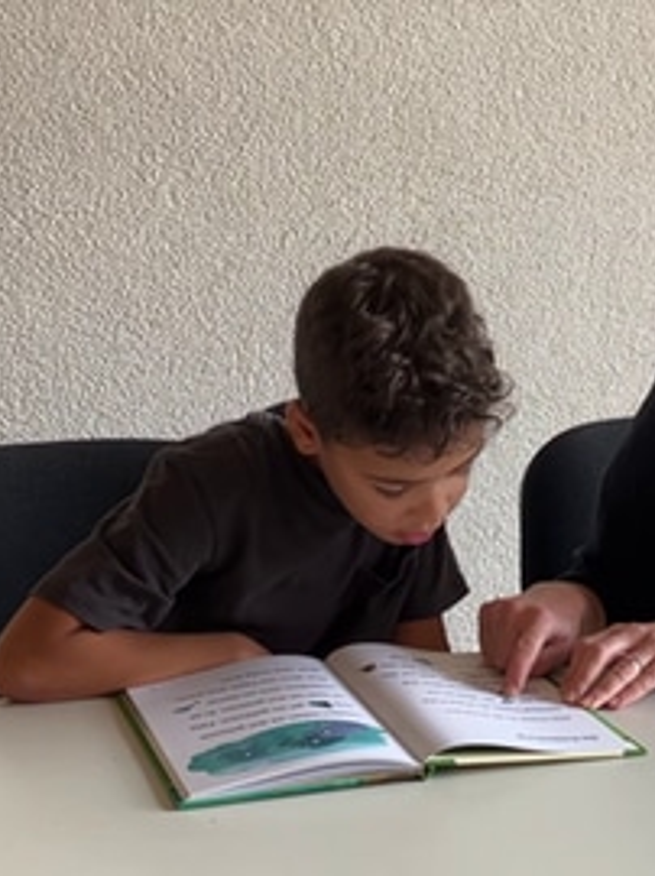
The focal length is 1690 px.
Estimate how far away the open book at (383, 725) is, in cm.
118.5
